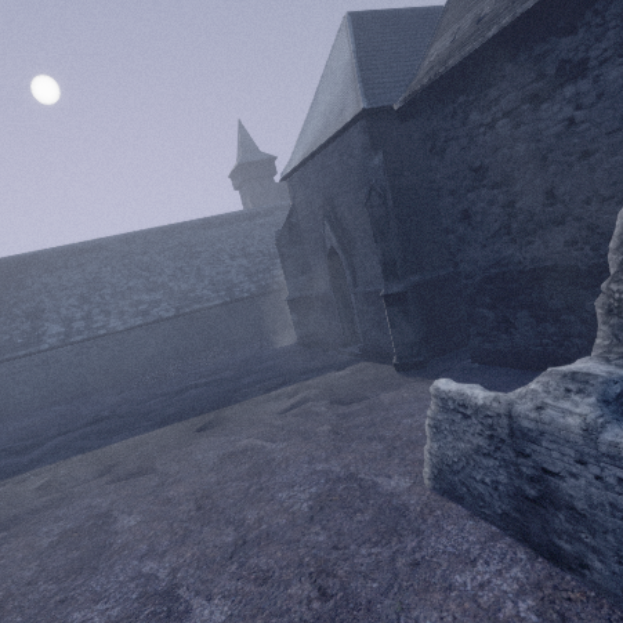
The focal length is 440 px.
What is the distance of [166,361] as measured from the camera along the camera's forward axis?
2503 centimetres

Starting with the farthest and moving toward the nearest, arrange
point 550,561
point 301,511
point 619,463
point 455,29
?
point 455,29
point 301,511
point 550,561
point 619,463

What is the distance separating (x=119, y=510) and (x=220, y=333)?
730 inches

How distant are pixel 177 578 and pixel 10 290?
25976mm

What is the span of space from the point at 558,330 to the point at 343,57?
11936mm

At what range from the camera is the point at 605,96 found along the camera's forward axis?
8025mm

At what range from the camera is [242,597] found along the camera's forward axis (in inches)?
199

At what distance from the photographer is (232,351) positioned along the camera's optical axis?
79.5ft

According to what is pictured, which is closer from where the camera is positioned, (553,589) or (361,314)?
(553,589)

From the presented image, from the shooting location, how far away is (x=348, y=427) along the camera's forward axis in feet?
31.9

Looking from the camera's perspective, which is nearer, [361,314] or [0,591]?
[0,591]

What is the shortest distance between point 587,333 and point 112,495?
10229 millimetres

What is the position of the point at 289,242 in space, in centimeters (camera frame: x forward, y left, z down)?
(1970, 106, -303)

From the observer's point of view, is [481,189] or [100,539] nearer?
[100,539]

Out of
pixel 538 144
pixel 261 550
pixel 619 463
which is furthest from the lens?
pixel 538 144

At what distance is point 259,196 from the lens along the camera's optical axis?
4530 centimetres

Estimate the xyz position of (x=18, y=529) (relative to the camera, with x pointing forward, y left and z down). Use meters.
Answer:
(8.01, 5.76, 4.29)

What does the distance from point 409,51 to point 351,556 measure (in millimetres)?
16241

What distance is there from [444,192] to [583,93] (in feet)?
12.7

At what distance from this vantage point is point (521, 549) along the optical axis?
16.6 feet

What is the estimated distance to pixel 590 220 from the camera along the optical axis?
28.8 ft

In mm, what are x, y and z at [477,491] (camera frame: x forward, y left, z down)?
(5645, -2032, 2244)

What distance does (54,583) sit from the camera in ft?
19.8
